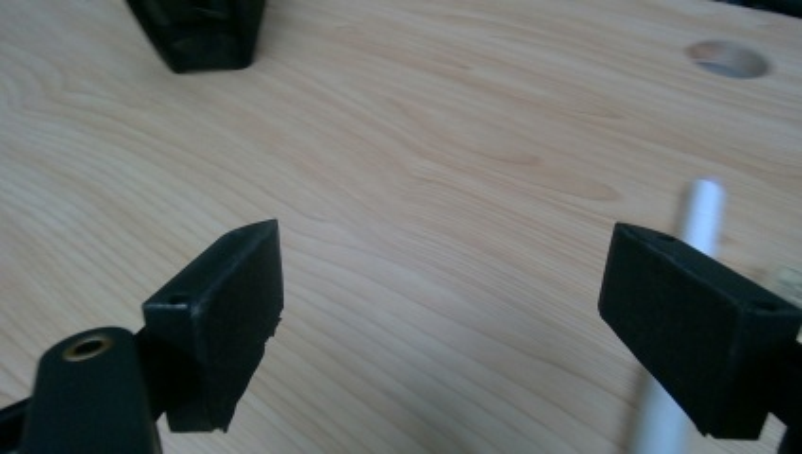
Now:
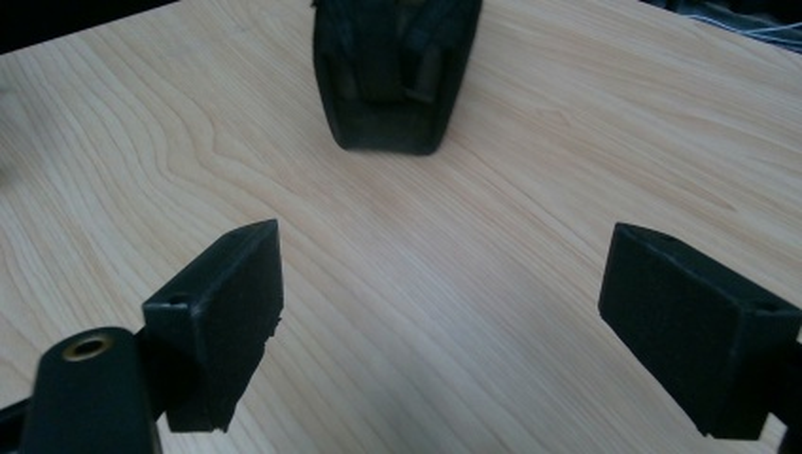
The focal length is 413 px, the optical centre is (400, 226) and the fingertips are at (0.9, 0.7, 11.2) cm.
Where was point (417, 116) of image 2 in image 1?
[224, 35]
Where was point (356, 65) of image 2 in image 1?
out of view
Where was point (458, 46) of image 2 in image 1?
out of view
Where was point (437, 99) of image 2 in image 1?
[233, 16]
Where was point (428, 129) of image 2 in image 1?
[237, 45]
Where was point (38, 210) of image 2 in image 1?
out of view
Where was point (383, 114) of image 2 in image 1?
[196, 36]
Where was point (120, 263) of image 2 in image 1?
out of view
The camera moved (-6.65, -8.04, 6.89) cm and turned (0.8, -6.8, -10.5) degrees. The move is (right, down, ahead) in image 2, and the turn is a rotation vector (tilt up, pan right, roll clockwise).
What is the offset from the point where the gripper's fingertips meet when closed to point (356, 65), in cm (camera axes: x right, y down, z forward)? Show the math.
Same point in image 1: out of view, so can't triangulate
Estimated depth ≈ 18.0 cm
Right of the camera = (x − centre x) × depth / focal length = (356 − 400) × 18.0 / 413 = -1.9 cm
Down from the camera = (y − centre y) × depth / focal length = (65 − 226) × 18.0 / 413 = -7.0 cm
Offset = (right, down, depth) − fingertips = (-1.9, -7.0, 18.0) − (0.9, 0.7, 11.2) = (-2.8, -7.7, 6.8) cm
Between the fingers? no
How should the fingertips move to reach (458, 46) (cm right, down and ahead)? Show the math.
Same point in image 1: out of view, so can't triangulate
Estimated depth ≈ 18.3 cm
Right of the camera = (x − centre x) × depth / focal length = (458 − 400) × 18.3 / 413 = 2.6 cm
Down from the camera = (y − centre y) × depth / focal length = (46 − 226) × 18.3 / 413 = -8.0 cm
Offset = (right, down, depth) − fingertips = (2.6, -8.0, 18.3) − (0.9, 0.7, 11.2) = (1.7, -8.7, 7.1) cm
Between the fingers? no
